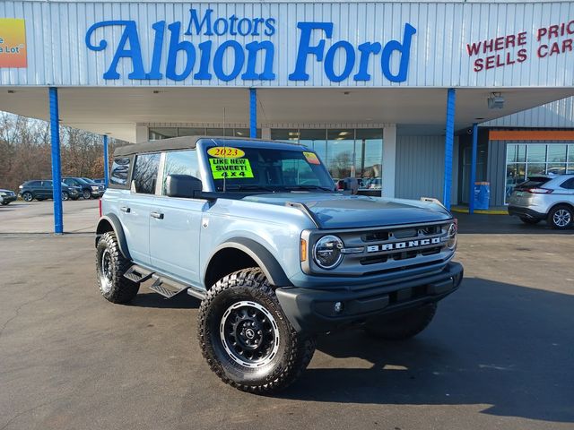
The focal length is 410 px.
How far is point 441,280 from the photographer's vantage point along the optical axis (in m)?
3.36

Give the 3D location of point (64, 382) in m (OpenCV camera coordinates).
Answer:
(-1.80, 1.35, 3.34)

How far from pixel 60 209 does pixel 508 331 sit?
11605 millimetres

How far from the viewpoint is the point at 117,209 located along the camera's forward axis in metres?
5.25

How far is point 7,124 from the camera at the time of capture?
5209cm

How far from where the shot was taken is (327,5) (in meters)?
10.7

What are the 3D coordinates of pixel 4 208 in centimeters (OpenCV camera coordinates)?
(-1599, -38, 2334)

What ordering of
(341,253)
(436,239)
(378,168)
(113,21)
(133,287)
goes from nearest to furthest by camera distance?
1. (341,253)
2. (436,239)
3. (133,287)
4. (113,21)
5. (378,168)

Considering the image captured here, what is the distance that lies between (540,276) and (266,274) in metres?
6.04

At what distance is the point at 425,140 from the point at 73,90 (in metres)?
17.9

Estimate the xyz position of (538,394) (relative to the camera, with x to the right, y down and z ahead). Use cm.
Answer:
(194, 139, 319)

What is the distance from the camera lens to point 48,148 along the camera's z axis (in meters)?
53.7

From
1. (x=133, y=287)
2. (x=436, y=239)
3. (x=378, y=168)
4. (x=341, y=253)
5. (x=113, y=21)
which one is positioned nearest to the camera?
(x=341, y=253)

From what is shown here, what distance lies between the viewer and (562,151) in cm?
2023

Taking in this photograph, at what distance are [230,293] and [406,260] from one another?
1.39 metres

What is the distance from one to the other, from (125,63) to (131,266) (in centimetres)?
780

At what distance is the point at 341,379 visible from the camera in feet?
11.2

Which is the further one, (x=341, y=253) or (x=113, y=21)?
(x=113, y=21)

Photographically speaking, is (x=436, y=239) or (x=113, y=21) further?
(x=113, y=21)

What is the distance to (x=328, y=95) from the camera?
40.9ft

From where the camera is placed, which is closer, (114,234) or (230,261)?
(230,261)

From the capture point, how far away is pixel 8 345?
4074mm

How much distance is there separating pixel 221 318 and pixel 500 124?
67.6 ft
